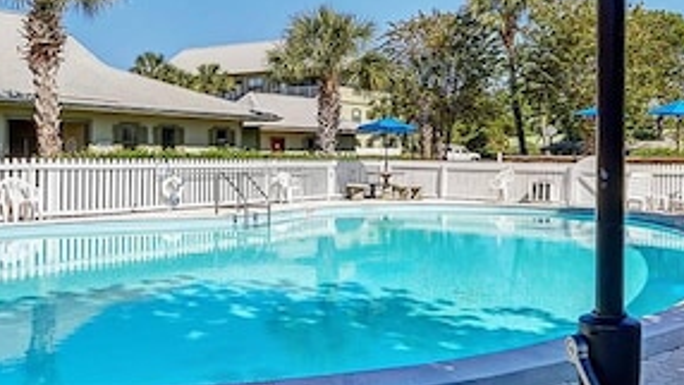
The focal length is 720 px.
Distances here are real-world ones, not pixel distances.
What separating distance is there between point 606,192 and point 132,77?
25214 mm

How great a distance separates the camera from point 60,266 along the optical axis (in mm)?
10238

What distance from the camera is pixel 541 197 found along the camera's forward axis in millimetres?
19259

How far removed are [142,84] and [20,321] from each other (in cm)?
1839

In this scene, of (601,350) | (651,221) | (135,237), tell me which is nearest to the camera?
(601,350)

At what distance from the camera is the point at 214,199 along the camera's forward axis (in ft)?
53.7

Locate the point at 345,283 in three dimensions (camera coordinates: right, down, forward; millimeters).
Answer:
(33, 1217, 9956)

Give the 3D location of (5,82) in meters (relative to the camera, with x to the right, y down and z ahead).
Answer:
(-9.27, -3.04, 19.17)

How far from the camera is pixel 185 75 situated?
153 feet

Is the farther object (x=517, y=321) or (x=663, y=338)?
(x=517, y=321)

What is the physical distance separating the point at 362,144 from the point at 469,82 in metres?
17.2

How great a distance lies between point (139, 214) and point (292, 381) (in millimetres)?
10996

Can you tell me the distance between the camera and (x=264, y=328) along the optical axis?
300 inches

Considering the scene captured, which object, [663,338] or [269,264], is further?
[269,264]

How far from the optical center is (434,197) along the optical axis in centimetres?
2050

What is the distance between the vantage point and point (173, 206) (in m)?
15.4

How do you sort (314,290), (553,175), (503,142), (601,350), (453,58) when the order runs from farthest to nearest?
(503,142) → (453,58) → (553,175) → (314,290) → (601,350)

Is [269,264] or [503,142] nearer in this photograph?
[269,264]

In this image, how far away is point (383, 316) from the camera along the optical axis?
27.0ft

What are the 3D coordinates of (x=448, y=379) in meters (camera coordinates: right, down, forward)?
(0.61, 1.08, 4.35)

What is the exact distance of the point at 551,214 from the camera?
56.1 ft

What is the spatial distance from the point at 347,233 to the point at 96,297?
22.4 feet

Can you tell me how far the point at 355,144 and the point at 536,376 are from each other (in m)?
40.9
